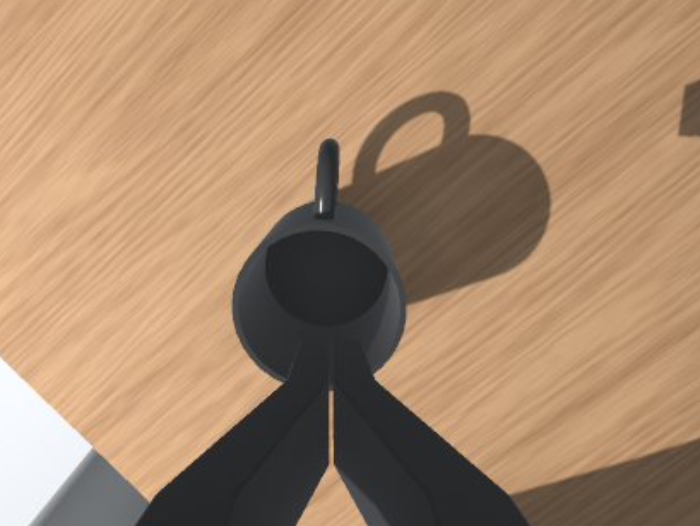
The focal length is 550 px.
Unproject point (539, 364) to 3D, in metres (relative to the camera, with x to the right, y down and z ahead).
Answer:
(0.117, 0.062, 0.349)

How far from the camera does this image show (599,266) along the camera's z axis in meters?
0.34

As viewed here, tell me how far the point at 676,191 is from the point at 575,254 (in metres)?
0.07

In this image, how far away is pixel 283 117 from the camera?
12.35 inches

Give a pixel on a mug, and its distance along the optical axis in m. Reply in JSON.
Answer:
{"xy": [319, 281], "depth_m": 0.332}

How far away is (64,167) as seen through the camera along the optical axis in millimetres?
319

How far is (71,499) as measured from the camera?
0.49 m

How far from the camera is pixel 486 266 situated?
334 millimetres

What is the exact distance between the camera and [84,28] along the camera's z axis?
30.2cm

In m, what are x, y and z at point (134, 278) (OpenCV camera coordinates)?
(-0.136, 0.009, 0.335)

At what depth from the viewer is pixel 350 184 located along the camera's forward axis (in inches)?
12.71

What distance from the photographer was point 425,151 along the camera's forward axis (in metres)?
0.32
